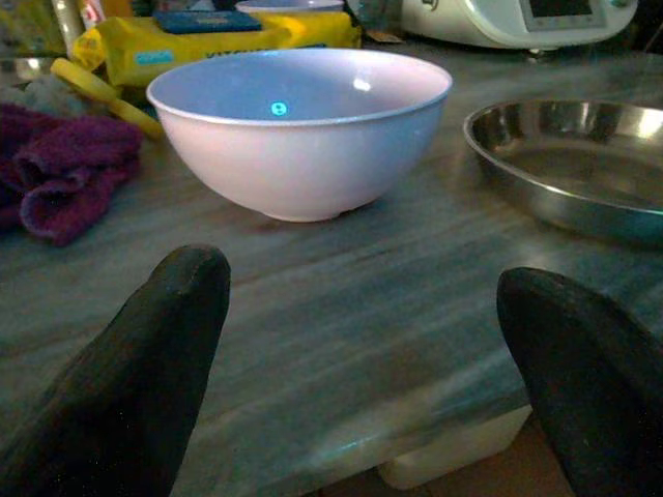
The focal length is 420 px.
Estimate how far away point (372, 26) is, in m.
0.632
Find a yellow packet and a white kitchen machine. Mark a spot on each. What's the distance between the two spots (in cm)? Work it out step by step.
Yellow packet: pixel (135, 49), depth: about 31.9 cm
White kitchen machine: pixel (530, 25), depth: about 49.1 cm
Gap across the image: about 39.9 cm
Depth gap = 49.1 - 31.9 = 17.2 cm
Total distance = sqrt(gap across the image^2 + depth gap^2) = sqrt(39.9^2 + 17.2^2) = 43.4 cm
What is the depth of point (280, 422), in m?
0.120
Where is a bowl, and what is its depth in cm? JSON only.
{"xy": [303, 134], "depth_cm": 14.2}
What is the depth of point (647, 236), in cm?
17.4
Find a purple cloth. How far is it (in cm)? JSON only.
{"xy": [63, 168], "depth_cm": 19.5}
